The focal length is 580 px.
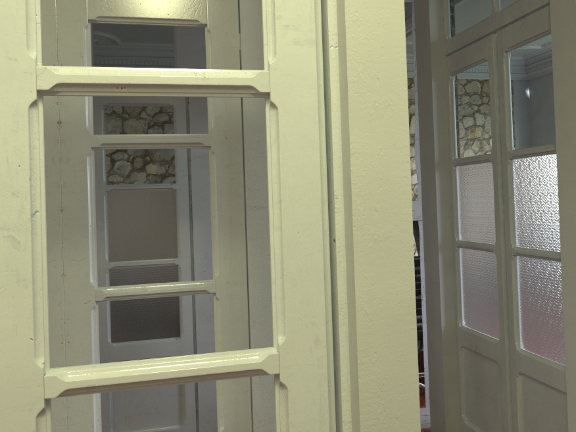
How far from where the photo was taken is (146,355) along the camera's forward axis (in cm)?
318

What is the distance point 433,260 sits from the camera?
3171mm

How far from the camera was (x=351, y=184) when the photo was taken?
35.1 inches

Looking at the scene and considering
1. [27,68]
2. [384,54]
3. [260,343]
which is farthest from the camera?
[260,343]

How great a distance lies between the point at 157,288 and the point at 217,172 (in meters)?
0.38

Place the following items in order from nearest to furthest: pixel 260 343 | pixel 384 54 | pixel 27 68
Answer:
pixel 27 68, pixel 384 54, pixel 260 343

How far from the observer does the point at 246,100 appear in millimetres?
1742

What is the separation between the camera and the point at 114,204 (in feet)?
10.3

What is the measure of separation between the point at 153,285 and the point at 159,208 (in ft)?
5.01

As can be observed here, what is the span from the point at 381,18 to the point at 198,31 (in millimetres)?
2500

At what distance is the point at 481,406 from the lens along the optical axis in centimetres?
295

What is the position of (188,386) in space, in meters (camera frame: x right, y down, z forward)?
(-0.54, 0.93, 3.23)

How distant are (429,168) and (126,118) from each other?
167cm

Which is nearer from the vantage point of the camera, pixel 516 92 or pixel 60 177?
pixel 60 177

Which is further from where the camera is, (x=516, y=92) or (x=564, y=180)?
(x=516, y=92)

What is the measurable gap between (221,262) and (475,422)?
6.41 ft

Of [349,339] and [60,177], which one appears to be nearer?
[349,339]

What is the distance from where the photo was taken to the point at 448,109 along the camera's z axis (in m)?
3.09

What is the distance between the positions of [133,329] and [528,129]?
222 centimetres

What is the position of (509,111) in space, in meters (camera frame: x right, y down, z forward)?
(1.00, -0.47, 2.58)

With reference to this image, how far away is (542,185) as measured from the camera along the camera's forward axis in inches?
94.0

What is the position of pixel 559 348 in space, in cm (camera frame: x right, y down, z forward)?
(109, 53, 234)

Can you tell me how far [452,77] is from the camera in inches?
120
